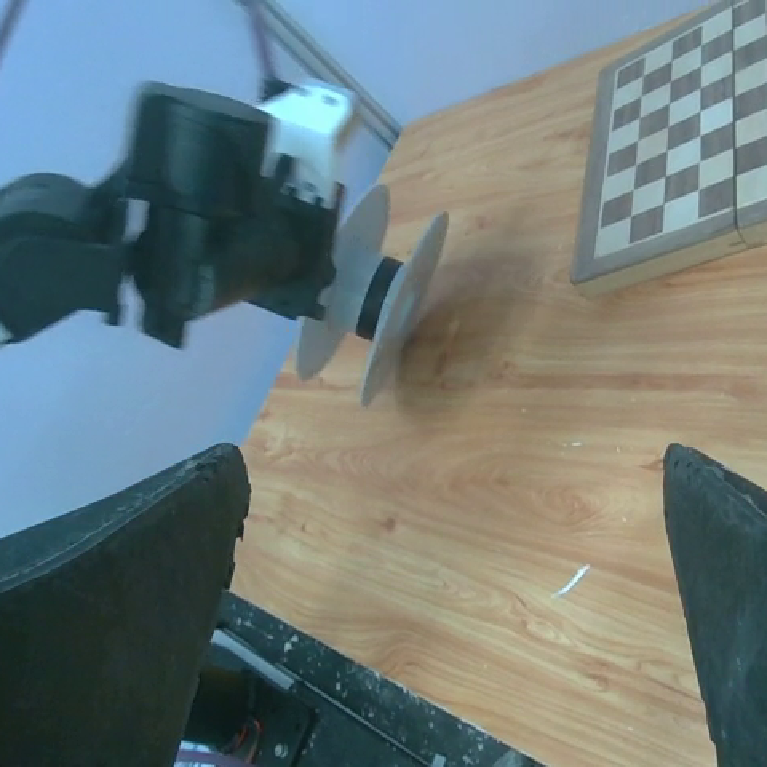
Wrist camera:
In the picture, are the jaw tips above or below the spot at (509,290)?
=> Below
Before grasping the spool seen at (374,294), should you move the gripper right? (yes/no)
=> No
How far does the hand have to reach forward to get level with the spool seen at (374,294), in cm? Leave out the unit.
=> 32.4
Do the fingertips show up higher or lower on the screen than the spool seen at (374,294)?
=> Lower
